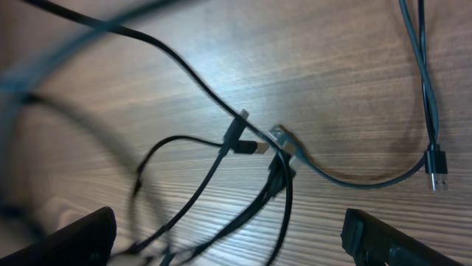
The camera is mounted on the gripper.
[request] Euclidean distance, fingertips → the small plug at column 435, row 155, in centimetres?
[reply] 18.5 cm.
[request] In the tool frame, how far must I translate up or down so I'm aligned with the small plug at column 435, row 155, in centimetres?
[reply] 2.3 cm down.
